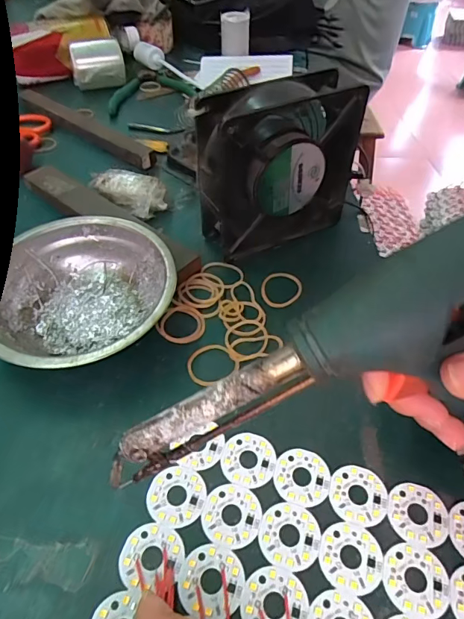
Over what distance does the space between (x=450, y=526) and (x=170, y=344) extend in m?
0.192

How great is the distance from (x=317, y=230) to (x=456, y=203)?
74.2 cm

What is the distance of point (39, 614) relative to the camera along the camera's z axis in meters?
0.192

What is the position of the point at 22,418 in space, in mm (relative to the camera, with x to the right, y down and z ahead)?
(-125, 65, 251)

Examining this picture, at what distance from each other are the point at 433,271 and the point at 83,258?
0.844 ft

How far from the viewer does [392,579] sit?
0.660 feet

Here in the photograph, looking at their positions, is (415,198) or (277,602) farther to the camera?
(415,198)

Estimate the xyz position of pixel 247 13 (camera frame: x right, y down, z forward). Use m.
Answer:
(0.021, -0.415, 0.590)

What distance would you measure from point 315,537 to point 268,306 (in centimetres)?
15.8

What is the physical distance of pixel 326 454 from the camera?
241 millimetres

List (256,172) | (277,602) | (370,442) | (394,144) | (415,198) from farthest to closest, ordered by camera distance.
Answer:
(394,144) → (415,198) → (256,172) → (370,442) → (277,602)

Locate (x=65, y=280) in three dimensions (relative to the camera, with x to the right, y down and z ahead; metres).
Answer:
(-0.127, -0.022, 0.321)

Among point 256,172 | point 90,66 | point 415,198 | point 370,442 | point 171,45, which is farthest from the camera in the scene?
point 415,198

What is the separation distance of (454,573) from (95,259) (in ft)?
0.972

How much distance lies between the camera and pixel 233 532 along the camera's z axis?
214 mm

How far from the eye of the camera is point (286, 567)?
204 mm

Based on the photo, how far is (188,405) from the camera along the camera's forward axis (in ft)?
0.562

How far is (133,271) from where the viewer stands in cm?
32.1

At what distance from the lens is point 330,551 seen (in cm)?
20.9

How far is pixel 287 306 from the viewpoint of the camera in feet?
1.041

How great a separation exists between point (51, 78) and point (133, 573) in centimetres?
61.1

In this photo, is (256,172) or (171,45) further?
(171,45)
